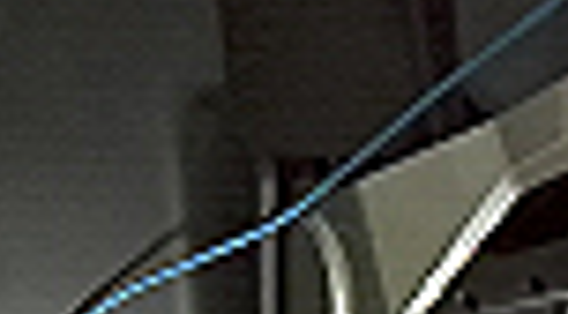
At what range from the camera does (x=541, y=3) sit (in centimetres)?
58.4

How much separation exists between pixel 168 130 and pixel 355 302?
0.145 metres

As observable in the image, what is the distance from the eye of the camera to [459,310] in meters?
0.378

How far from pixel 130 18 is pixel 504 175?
0.224m

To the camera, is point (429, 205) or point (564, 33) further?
point (564, 33)

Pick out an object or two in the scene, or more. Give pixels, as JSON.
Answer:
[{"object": "thin blue cable", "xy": [280, 220]}]

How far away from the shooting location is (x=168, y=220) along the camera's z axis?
0.389m

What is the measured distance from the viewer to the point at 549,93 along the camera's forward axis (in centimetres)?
31.3

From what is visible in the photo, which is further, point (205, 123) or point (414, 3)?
point (414, 3)

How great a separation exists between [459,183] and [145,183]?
0.557 ft

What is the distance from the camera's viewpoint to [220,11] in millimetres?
427

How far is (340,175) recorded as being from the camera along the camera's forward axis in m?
0.422

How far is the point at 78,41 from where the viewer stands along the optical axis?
15.20 inches

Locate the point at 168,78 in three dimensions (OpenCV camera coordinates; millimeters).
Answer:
(-69, -47, 404)

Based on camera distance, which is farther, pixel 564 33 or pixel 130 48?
pixel 564 33

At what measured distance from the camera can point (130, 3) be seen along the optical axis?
40.3 cm

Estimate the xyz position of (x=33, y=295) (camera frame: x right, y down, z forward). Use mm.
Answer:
(-136, 75, 350)

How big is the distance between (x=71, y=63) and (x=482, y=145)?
0.734 feet
